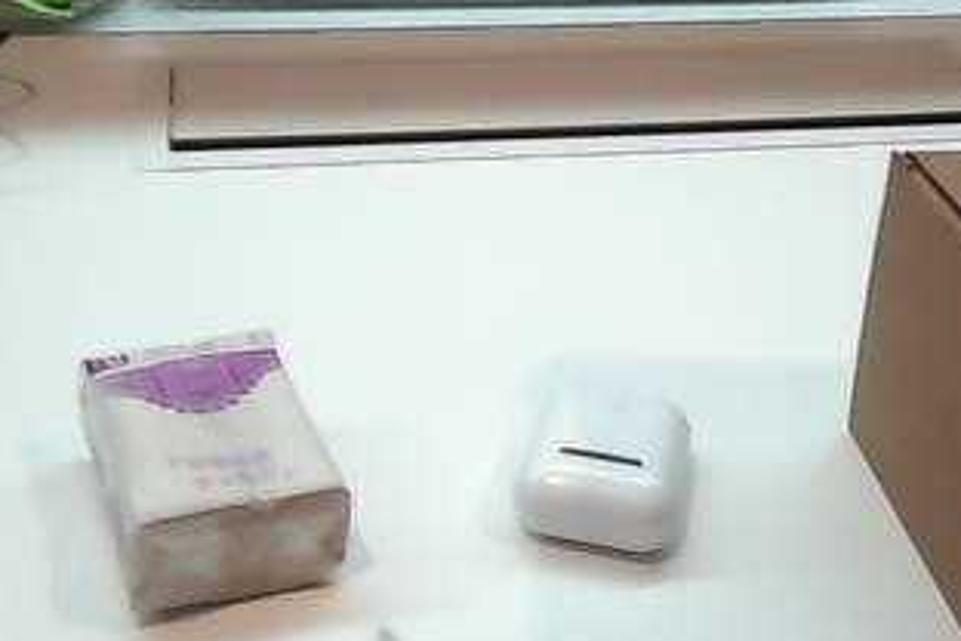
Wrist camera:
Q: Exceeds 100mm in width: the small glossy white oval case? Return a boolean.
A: false
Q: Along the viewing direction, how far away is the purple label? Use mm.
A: In camera coordinates, the purple label has a depth of 335mm.
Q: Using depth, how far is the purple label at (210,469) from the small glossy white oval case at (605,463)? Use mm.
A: A straight line from the purple label to the small glossy white oval case would be 97mm long.
